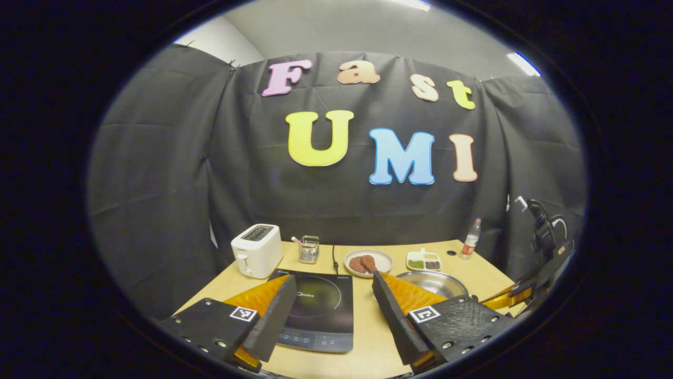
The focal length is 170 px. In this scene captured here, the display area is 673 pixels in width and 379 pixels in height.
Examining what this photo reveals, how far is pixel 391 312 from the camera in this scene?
78mm

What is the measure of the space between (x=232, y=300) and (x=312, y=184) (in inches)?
30.61

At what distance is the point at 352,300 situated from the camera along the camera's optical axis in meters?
0.392

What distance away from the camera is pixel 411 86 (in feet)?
2.414

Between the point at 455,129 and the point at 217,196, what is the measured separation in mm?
1536

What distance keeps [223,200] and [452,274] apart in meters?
1.282

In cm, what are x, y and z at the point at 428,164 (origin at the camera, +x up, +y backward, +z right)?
(17.9, -80.8, 50.5)

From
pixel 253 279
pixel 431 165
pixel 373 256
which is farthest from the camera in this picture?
pixel 431 165

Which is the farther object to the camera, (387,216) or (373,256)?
(387,216)

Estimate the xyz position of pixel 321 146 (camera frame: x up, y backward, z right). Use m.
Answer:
(0.267, -0.813, -0.075)

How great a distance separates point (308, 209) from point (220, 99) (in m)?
1.100

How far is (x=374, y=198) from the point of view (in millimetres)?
852

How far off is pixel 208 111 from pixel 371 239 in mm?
1389

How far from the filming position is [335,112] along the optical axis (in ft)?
2.551

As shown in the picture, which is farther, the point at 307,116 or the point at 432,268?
the point at 307,116

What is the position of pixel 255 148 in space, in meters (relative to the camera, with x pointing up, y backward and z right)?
(0.284, -0.824, -0.446)

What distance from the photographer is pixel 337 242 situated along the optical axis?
893 millimetres

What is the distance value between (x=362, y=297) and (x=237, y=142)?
1.054 m

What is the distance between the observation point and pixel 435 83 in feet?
2.355

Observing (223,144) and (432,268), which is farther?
(223,144)

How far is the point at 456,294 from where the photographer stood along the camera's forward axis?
336mm

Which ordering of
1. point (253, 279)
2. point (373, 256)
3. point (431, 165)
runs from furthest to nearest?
point (431, 165) → point (373, 256) → point (253, 279)

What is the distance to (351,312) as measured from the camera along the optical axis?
1.122 ft
